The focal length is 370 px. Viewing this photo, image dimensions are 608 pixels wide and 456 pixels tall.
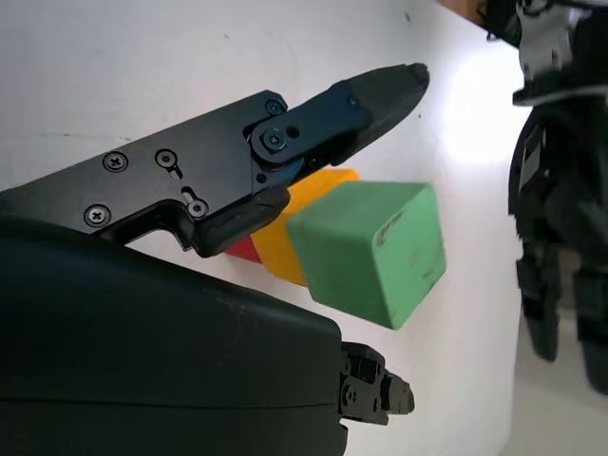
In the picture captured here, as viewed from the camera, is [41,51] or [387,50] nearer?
[41,51]

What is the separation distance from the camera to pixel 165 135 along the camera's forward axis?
0.077 meters

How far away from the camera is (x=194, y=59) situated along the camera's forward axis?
22.5 centimetres

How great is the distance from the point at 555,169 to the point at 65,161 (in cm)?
25.6

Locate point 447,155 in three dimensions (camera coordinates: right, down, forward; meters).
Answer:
(0.167, -0.091, 0.458)

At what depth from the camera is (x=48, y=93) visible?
0.584 feet

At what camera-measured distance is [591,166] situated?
204 millimetres

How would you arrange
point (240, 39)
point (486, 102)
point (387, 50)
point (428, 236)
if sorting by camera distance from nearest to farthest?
point (428, 236) → point (240, 39) → point (387, 50) → point (486, 102)

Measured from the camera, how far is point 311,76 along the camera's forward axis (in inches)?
11.49

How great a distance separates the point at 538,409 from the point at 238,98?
136.8cm

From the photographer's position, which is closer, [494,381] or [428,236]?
[428,236]

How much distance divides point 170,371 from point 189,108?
0.201m

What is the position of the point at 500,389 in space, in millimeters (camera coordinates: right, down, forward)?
(359, 304, 705)

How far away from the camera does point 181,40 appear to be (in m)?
0.219

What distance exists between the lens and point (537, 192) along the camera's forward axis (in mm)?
207

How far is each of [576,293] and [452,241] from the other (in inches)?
10.81

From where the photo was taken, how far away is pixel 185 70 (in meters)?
0.223

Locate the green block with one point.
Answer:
(370, 251)
